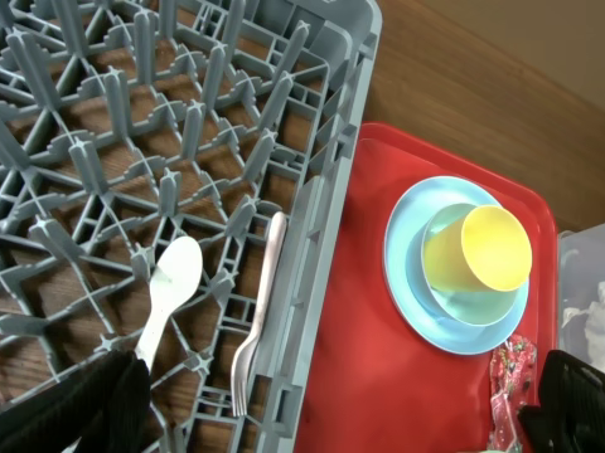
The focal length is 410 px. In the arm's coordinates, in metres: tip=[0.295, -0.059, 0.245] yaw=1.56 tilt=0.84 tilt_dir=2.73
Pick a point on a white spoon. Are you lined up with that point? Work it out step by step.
White spoon: pixel (169, 296)
Going straight down, the gripper lands at: (212, 358)
Offset right in the picture ≈ -0.035 m
Offset up in the picture ≈ 0.042 m
Picture right, in the arm's axes = (cos(yaw), sin(yaw)) = (cos(1.56), sin(1.56)) = (0.011, 1.000)
Picture up, in the arm's axes = (-sin(yaw), cos(yaw)) = (-1.000, 0.011)
Move = offset right × picture right + offset up × picture up = -0.035 × (0.011, 1.000) + 0.042 × (-1.000, 0.011) = (-0.042, -0.035) m
Target = tip + move = (0.295, -0.059) + (-0.042, -0.035) = (0.253, -0.094) m
Length of the move = √((-0.042)² + (-0.035)²) = 0.055 m
Lined up (within 0.02 m)? 0.055 ≥ 0.02, so no
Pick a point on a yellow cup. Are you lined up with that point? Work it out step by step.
Yellow cup: pixel (495, 246)
Going straight down, the gripper lands at: (212, 358)
Offset right in the picture ≈ 0.214 m
Offset up in the picture ≈ 0.094 m
Picture right, in the arm's axes = (cos(yaw), sin(yaw)) = (cos(1.56), sin(1.56)) = (0.011, 1.000)
Picture up, in the arm's axes = (-sin(yaw), cos(yaw)) = (-1.000, 0.011)
Move = offset right × picture right + offset up × picture up = 0.214 × (0.011, 1.000) + 0.094 × (-1.000, 0.011) = (-0.092, 0.215) m
Target = tip + move = (0.295, -0.059) + (-0.092, 0.215) = (0.203, 0.156) m
Length of the move = √((-0.092)² + 0.215²) = 0.234 m
Lined up (within 0.02 m)? 0.234 ≥ 0.02, so no
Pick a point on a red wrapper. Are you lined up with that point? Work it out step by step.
Red wrapper: pixel (514, 379)
Going straight down, the gripper lands at: (212, 358)
Offset right in the picture ≈ 0.311 m
Offset up in the picture ≈ -0.020 m
Picture right, in the arm's axes = (cos(yaw), sin(yaw)) = (cos(1.56), sin(1.56)) = (0.011, 1.000)
Picture up, in the arm's axes = (-sin(yaw), cos(yaw)) = (-1.000, 0.011)
Move = offset right × picture right + offset up × picture up = 0.311 × (0.011, 1.000) + (-0.020) × (-1.000, 0.011) = (0.023, 0.311) m
Target = tip + move = (0.295, -0.059) + (0.023, 0.311) = (0.318, 0.252) m
Length of the move = √(0.023² + 0.311²) = 0.312 m
Lined up (within 0.02 m)? 0.312 ≥ 0.02, so no
